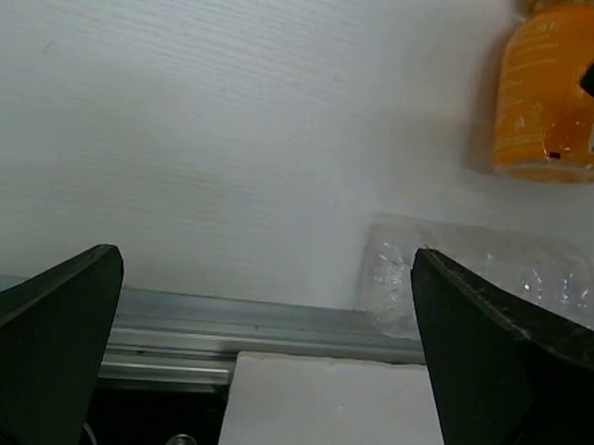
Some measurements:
pixel (311, 402) depth (from camera) (m)	0.328
depth of pixel (428, 181) (m)	0.320
pixel (79, 405) camera depth (m)	0.123
pixel (89, 218) / pixel (382, 357) distance (m)	0.198
pixel (89, 218) distance from lens (m)	0.266
measured depth of pixel (218, 110) (m)	0.272
pixel (320, 221) depth (m)	0.305
distance between pixel (218, 110) and pixel (428, 181) (m)	0.133
